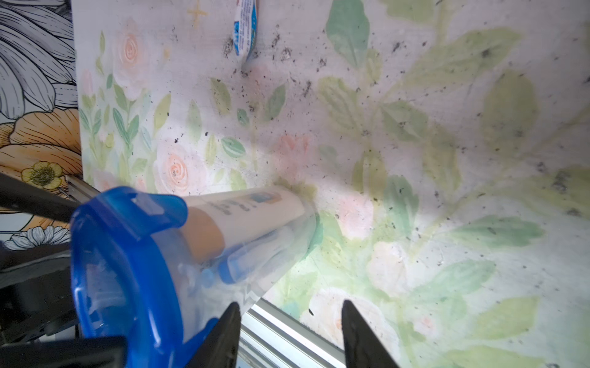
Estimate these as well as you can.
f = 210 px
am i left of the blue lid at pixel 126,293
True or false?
False
